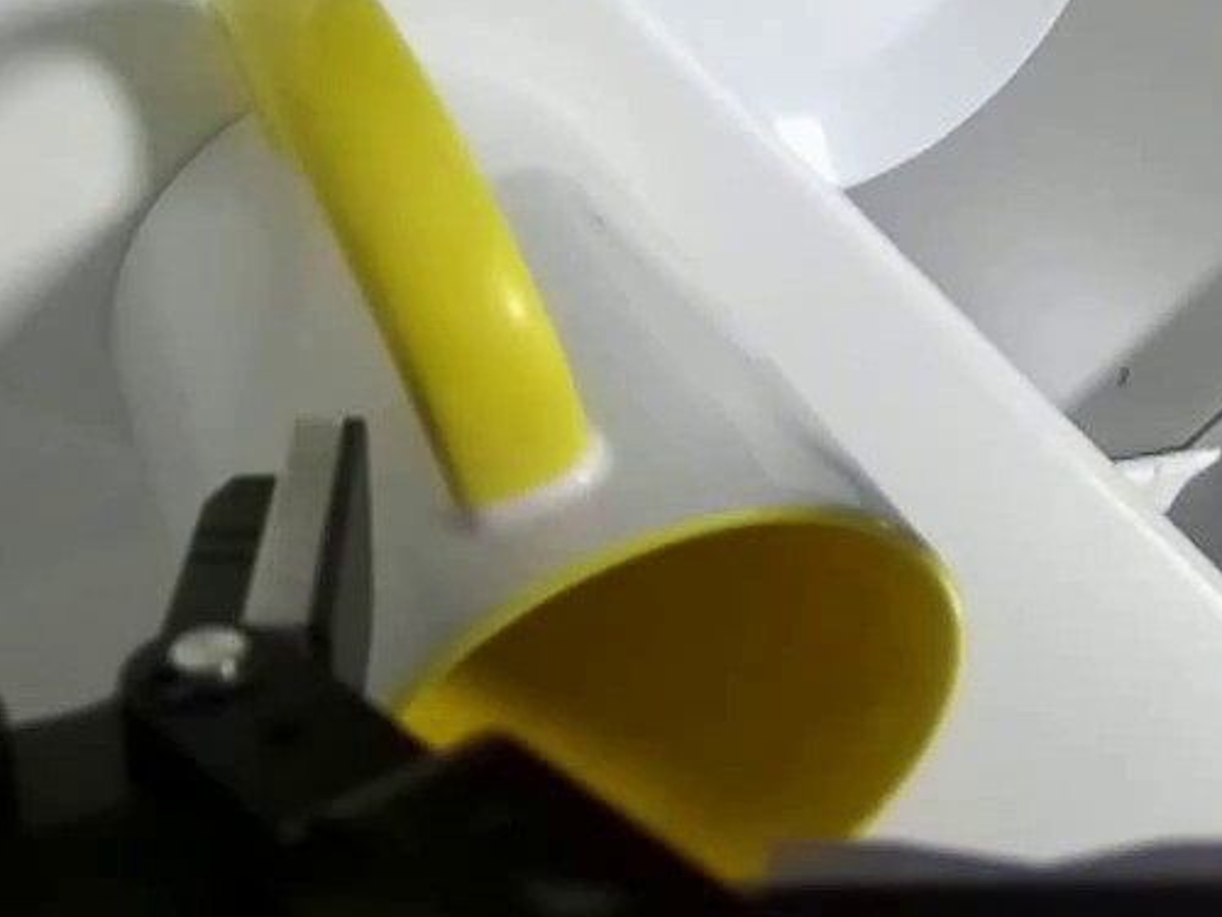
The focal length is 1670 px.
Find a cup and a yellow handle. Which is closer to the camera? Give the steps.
Cup: pixel (665, 605), depth ≈ 22.0 cm
Yellow handle: pixel (340, 91), depth ≈ 16.6 cm
Compare the depths: 16.6 < 22.0
Closer to the camera: yellow handle
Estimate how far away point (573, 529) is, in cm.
16.0
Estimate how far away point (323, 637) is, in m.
0.12
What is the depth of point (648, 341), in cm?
18.5
